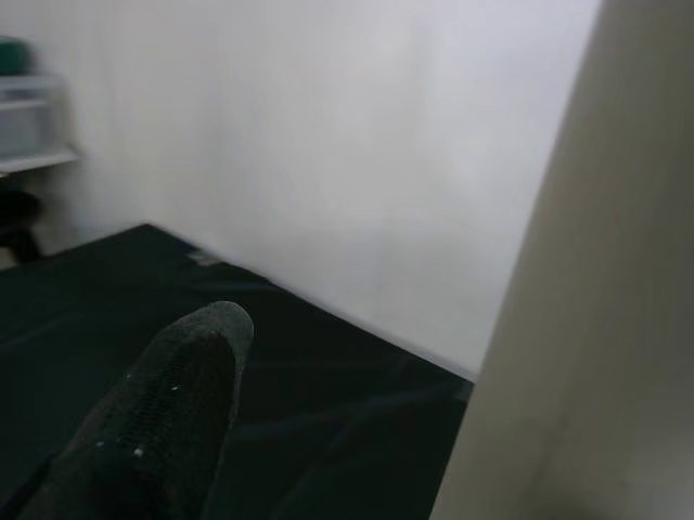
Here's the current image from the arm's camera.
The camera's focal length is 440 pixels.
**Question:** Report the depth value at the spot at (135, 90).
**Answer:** It's about 0.775 m away.

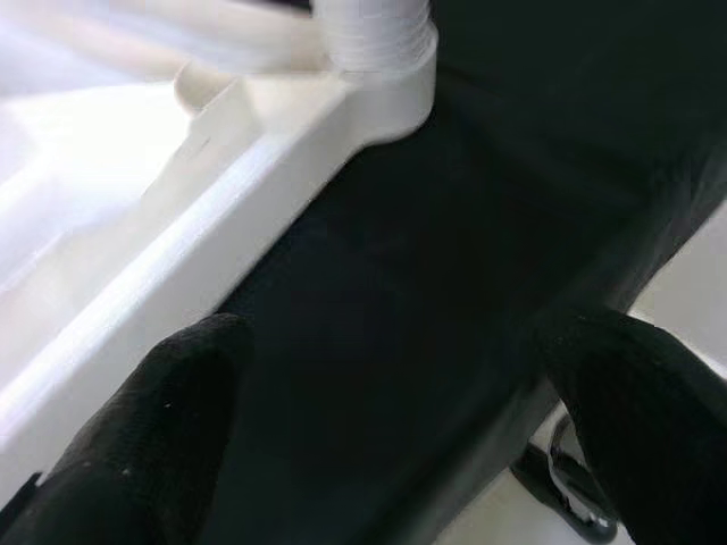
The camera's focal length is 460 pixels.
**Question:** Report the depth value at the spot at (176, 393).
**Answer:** It's about 0.068 m away.

